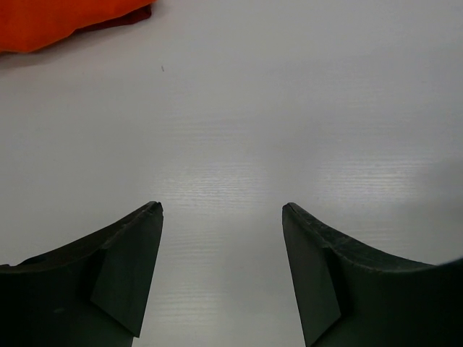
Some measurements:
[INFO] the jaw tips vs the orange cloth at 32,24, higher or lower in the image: lower
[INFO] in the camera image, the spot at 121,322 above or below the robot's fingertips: below
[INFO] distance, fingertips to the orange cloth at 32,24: 0.310 m
